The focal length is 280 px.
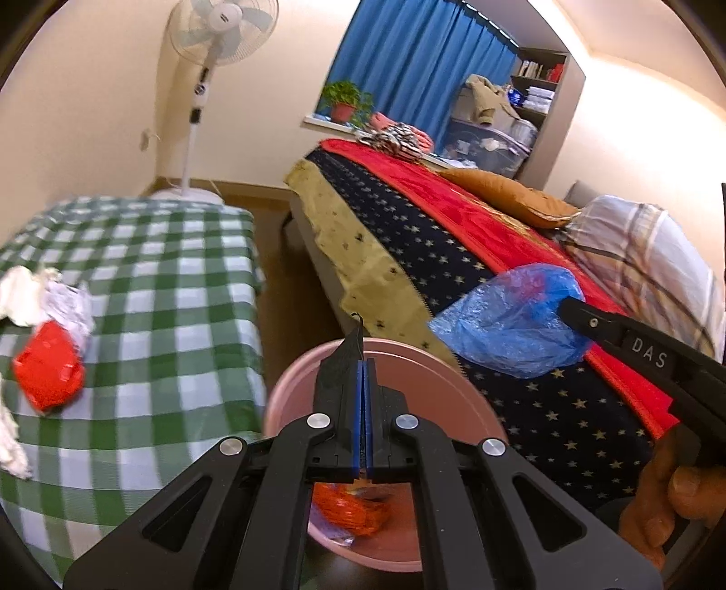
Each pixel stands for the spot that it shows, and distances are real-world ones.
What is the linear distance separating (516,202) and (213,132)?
4.442 feet

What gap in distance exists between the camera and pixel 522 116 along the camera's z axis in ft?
6.28

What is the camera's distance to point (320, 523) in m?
0.29

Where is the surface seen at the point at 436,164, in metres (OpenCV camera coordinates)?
(0.486, -0.872, 1.664)

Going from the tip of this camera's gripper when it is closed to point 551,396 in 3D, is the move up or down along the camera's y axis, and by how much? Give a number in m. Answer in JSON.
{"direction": "down", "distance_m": 0.065}

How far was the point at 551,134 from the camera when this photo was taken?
5.805 ft

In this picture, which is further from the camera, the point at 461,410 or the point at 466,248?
the point at 466,248

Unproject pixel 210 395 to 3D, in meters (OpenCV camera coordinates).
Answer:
(-0.115, 0.074, 0.180)

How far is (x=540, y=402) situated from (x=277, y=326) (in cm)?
70.9

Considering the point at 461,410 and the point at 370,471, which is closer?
the point at 370,471

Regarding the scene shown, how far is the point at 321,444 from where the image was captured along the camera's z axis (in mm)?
72

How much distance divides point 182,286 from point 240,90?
4.214 feet

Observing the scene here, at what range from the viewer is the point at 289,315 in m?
0.85

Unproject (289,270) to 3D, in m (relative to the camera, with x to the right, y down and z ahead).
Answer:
(-0.276, -0.098, 1.031)

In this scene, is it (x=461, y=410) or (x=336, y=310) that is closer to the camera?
(x=461, y=410)

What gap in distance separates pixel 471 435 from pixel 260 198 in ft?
4.94

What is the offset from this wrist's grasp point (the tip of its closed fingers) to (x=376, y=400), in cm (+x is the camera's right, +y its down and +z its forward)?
(0.5, 0.1, -3.8)

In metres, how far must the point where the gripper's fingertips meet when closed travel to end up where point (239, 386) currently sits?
0.12

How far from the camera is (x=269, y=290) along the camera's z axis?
35.62 inches

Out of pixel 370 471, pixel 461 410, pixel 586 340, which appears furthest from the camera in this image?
pixel 461 410

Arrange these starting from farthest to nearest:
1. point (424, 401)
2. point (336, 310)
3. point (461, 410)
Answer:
point (336, 310)
point (424, 401)
point (461, 410)

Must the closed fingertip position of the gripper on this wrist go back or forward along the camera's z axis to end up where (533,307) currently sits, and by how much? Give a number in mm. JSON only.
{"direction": "forward", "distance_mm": 27}

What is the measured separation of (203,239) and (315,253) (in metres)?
0.45

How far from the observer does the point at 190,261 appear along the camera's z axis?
0.29m

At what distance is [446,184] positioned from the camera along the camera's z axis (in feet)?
2.35

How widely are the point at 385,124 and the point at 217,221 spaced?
1731mm

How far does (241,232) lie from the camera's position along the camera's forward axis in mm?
384
